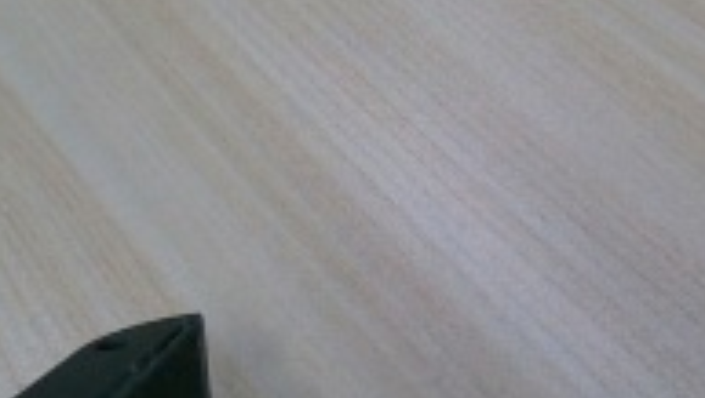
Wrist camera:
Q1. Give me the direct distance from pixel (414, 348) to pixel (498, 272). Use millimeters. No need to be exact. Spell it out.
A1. Sixteen millimetres

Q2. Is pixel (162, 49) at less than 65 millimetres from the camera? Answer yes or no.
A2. No

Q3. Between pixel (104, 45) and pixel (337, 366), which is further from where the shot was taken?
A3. Pixel (104, 45)

